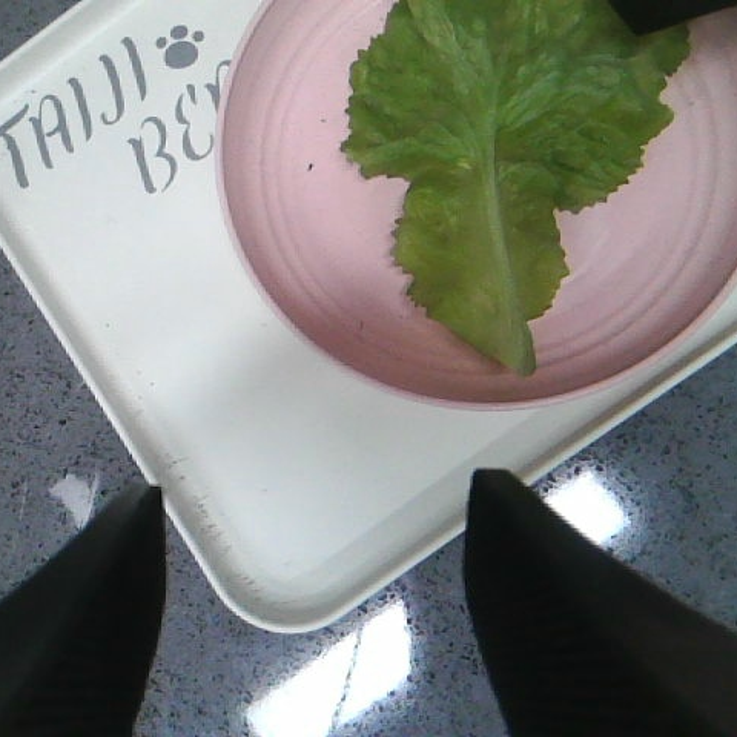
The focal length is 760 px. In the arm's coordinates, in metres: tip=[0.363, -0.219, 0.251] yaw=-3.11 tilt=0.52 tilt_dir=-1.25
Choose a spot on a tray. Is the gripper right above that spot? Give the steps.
Tray: at (313, 482)
Going straight down, the gripper lands at: (375, 468)
Error right in the image ≈ -0.024 m
Error up in the image ≈ -0.006 m
Image right, in the arm's axes = (cos(yaw), sin(yaw)) = (cos(-3.11), sin(-3.11)) = (-1.000, -0.032)
Image up, in the arm's axes = (-sin(yaw), cos(yaw)) = (0.032, -1.000)
Move = error right · image right + error up · image up = -0.024 · (-1.000, -0.032) + (-0.006) · (0.032, -1.000) = (0.024, 0.007) m
Goal = tip + move = (0.363, -0.219) + (0.024, 0.007) = (0.387, -0.212) m
Distance to move = √(0.024² + 0.007²) = 0.025 m
Lined up (within 0.02 m)? 0.025 ≥ 0.02, so no
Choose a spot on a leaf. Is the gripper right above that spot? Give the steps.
Leaf: at (515, 111)
Going straight down, the gripper lands at: (375, 468)
Error right in the image ≈ 0.052 m
Error up in the image ≈ 0.132 m
Image right, in the arm's axes = (cos(yaw), sin(yaw)) = (cos(-3.11), sin(-3.11)) = (-1.000, -0.032)
Image up, in the arm's axes = (-sin(yaw), cos(yaw)) = (0.032, -1.000)
Move = error right · image right + error up · image up = 0.052 · (-1.000, -0.032) + 0.132 · (0.032, -1.000) = (-0.048, -0.134) m
Goal = tip + move = (0.363, -0.219) + (-0.048, -0.134) = (0.315, -0.353) m
Distance to move = √((-0.048)² + (-0.134)²) = 0.142 m
Lined up (within 0.02 m)? 0.142 ≥ 0.02, so no
